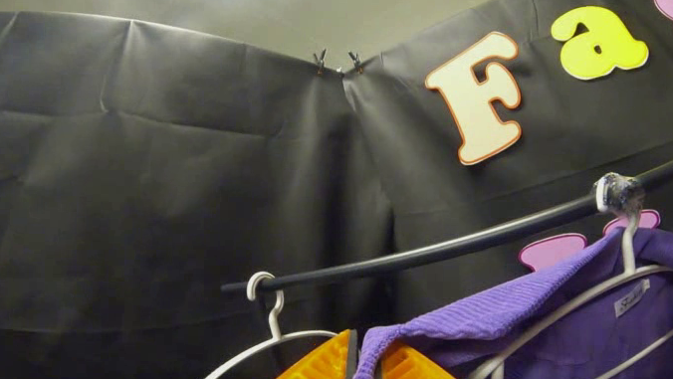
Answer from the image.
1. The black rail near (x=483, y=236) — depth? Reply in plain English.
Around 9.1 inches.
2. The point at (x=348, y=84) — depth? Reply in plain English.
Around 39.9 inches.
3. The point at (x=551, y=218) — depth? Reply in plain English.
Around 8.0 inches.
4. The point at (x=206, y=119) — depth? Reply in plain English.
Around 23.1 inches.
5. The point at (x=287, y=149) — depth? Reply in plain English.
Around 27.5 inches.
